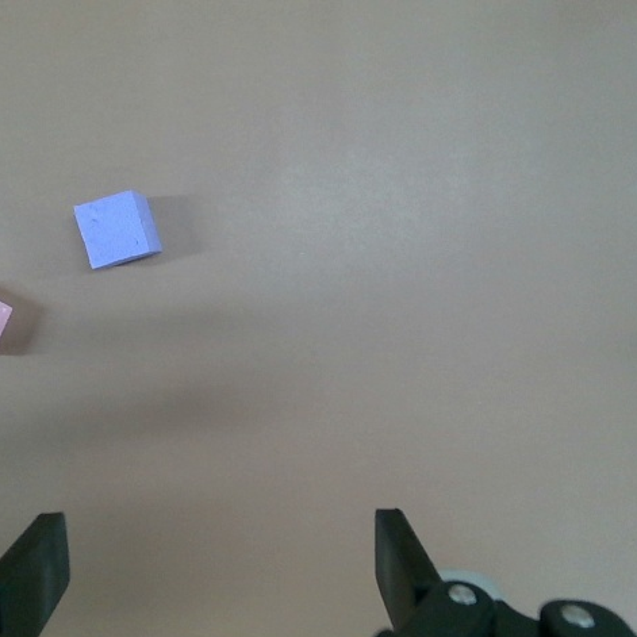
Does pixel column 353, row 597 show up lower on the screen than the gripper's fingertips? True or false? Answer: true
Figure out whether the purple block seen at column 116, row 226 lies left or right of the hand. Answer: left
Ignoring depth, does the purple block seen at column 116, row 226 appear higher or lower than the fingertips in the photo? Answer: higher
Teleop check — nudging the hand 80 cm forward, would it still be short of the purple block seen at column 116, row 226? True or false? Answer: false
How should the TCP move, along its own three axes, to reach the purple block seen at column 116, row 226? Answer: 11.9 cm to the left / 11.5 cm up / 34.8 cm forward
